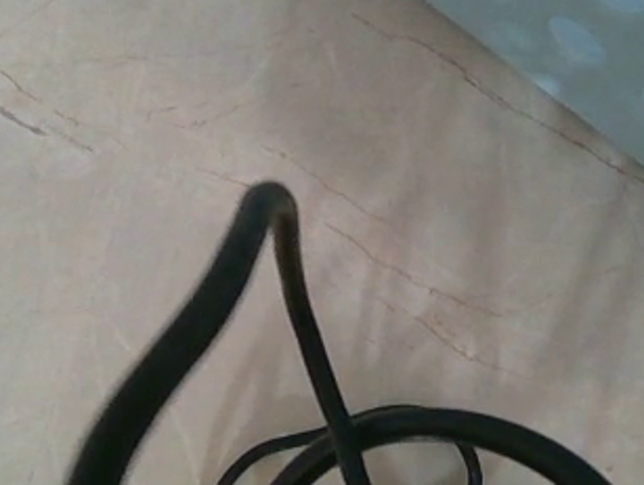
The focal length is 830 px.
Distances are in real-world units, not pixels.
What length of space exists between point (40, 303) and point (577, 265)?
7.8 cm

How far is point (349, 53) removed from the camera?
127 millimetres

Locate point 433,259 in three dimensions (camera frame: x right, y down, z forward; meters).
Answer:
(0.016, 0.002, 0.121)

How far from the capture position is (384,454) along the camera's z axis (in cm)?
11.6

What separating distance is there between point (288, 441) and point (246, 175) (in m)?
0.039

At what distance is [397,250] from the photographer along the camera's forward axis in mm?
121

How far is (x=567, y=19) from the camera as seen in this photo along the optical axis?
96 mm

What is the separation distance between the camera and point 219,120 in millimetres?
125

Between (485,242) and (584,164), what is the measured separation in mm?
20

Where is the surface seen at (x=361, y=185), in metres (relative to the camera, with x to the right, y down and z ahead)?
(0.006, -0.008, 0.123)

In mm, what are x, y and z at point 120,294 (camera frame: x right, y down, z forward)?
(-29, 8, 121)

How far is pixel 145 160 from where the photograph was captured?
4.88 inches

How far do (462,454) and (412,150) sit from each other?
0.045m

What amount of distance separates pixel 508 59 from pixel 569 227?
2.7 centimetres

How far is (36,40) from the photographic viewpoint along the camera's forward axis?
0.419 feet

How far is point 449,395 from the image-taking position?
117 mm

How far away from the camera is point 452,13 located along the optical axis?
123 millimetres

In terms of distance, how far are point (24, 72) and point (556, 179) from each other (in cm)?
8.2
